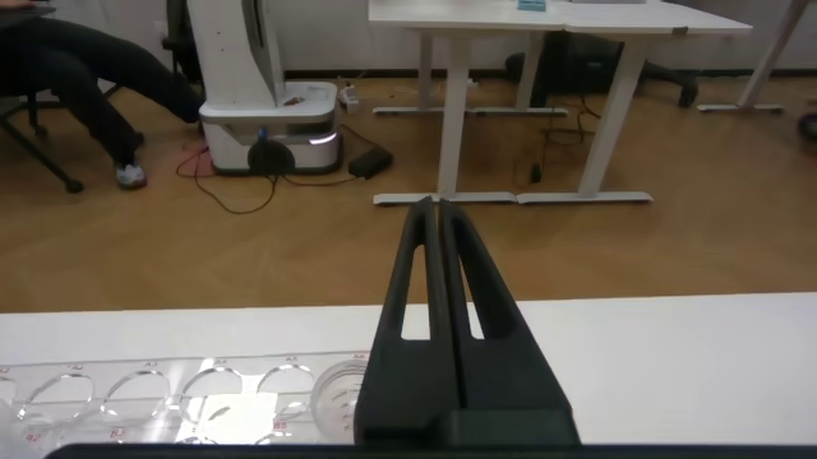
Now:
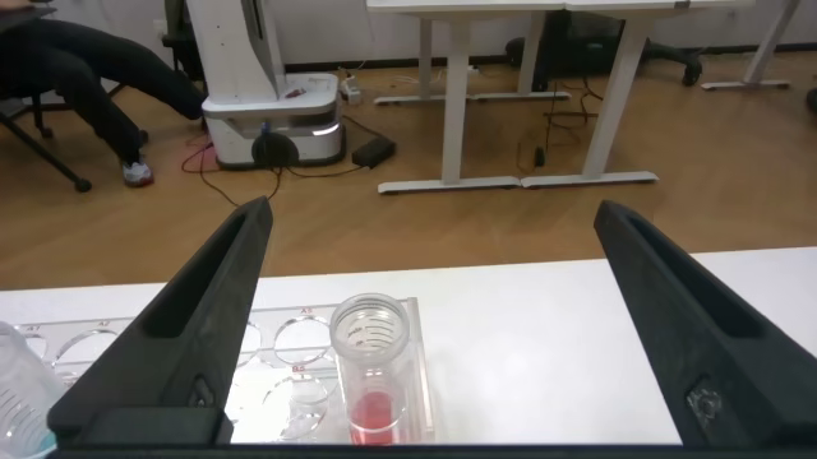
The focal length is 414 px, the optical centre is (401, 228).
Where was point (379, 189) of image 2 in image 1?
[374, 200]
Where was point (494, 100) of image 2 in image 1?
[493, 114]
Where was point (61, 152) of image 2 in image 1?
[54, 151]
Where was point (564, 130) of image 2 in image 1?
[561, 147]
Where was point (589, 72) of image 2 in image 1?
[587, 89]
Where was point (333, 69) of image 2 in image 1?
[333, 77]
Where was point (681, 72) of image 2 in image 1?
[677, 93]
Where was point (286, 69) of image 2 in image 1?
[286, 76]
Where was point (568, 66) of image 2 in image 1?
[567, 83]
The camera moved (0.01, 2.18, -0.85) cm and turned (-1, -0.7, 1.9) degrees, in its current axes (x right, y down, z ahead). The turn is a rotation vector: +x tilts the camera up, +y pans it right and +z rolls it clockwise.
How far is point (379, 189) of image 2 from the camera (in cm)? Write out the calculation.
Same point in image 1: (374, 200)
Lens distortion: small
Without the rotation = (374, 200) rotated by (1, 0.7, -1.9) degrees = (378, 194)
Disparity in y = 194 - 189 = 5 px, too small to triangulate
Estimated depth: about 169.8 cm
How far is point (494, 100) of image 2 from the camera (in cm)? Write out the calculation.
Same point in image 1: (493, 114)
Lens distortion: small
Without the rotation = (493, 114) rotated by (1, 0.7, -1.9) degrees = (495, 103)
Disparity in y = 103 - 100 = 3 px, too small to triangulate
Estimated depth: about 247.4 cm
